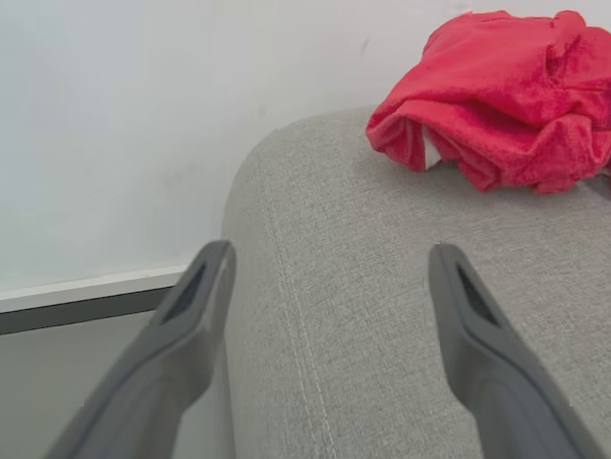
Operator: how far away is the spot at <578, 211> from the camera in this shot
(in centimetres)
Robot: I'd estimate 27.5 centimetres.
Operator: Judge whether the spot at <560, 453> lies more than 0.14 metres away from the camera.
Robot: no
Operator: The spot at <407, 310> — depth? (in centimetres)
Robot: It's roughly 24.3 centimetres from the lens.
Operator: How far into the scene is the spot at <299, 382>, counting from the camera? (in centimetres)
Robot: I'd estimate 24.3 centimetres.
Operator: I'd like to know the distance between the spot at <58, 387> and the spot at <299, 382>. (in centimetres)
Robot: ~50.1 centimetres
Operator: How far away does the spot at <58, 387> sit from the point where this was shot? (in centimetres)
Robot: I'd estimate 62.5 centimetres.
